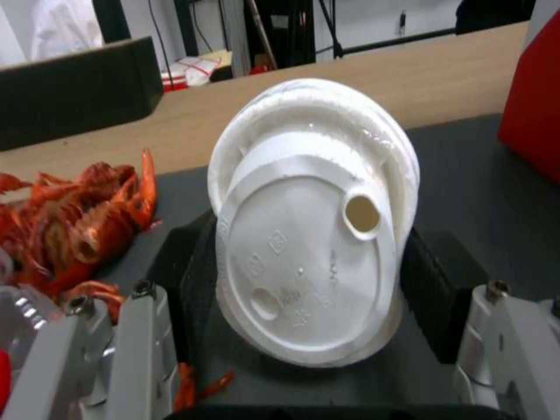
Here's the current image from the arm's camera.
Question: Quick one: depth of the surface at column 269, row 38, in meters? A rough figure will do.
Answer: 2.23 m or so.

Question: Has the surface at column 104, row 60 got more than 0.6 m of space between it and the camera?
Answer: no

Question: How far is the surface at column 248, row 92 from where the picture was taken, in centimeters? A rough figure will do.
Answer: Its depth is about 41 cm.

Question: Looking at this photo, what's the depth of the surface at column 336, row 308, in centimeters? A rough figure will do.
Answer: Around 10 cm.

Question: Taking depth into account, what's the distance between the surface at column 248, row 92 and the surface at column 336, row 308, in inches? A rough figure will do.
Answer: That's roughly 14 in.

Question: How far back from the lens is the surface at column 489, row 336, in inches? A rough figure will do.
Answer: Roughly 3 in.

